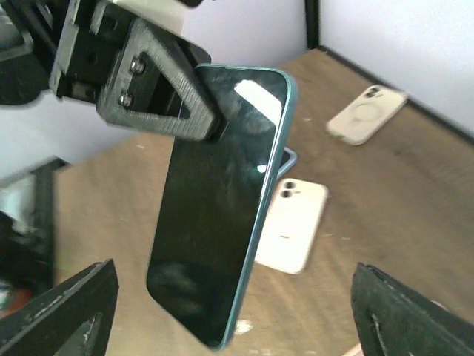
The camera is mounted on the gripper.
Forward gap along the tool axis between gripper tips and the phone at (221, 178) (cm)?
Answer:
6.4 cm.
